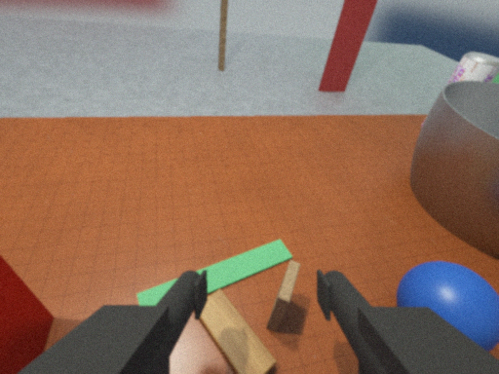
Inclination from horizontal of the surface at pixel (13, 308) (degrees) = 90
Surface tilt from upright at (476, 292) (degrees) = 81
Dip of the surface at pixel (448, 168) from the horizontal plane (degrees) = 83
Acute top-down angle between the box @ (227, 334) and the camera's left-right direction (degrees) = 50
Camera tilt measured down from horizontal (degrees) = 42
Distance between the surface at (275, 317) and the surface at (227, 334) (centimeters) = 4
